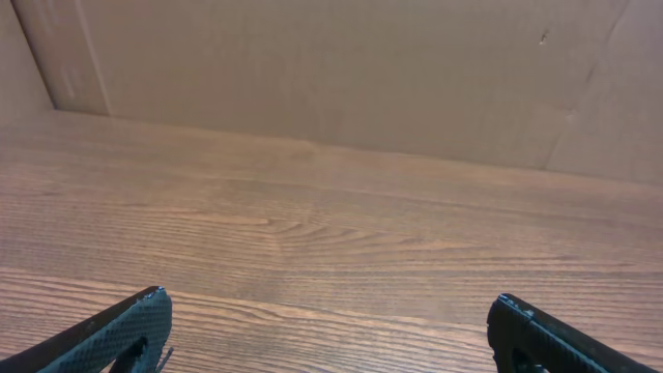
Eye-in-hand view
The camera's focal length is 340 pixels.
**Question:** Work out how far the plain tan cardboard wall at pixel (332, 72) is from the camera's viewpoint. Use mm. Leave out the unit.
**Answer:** 546

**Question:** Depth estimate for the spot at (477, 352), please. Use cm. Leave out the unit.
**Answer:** 27.6

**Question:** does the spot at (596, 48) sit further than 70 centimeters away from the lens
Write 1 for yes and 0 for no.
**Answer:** 0

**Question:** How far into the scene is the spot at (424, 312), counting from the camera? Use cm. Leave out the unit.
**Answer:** 30.6

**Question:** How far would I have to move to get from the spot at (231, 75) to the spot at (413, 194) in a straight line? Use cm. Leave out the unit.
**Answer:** 35.4

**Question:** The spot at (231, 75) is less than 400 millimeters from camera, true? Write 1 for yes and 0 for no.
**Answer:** 0

